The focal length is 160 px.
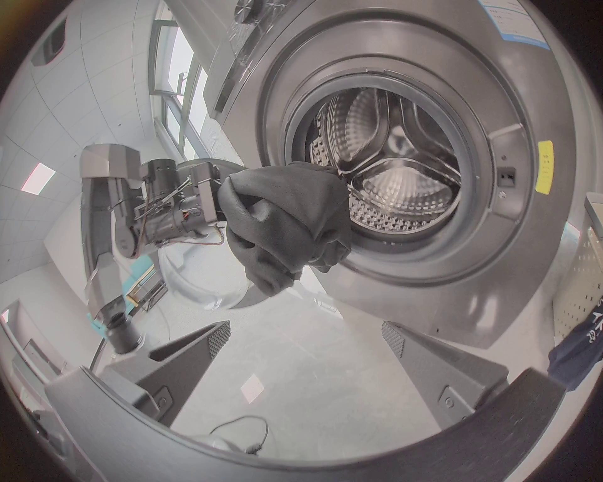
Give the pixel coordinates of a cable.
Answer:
(266, 431)

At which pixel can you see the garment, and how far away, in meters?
(282, 219), 0.151 meters

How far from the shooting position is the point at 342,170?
1.853 feet

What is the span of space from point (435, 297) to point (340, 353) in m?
0.356

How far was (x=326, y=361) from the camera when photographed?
46.0 cm

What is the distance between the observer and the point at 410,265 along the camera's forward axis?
0.878ft

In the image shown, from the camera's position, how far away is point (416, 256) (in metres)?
0.246

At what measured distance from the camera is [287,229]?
0.153m

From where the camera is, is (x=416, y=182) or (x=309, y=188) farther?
(x=416, y=182)

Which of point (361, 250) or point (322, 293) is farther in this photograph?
point (322, 293)

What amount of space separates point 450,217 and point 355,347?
0.464m

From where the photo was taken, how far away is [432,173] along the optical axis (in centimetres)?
36.3

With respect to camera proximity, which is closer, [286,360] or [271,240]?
[271,240]

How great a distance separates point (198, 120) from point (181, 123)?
543mm

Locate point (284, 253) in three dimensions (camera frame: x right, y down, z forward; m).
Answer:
(-0.016, 0.011, 0.150)

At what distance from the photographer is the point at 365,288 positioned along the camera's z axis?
0.424m

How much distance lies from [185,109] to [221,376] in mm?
3071

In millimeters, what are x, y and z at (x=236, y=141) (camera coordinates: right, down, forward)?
(-160, -246, 347)

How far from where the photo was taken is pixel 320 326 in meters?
0.585
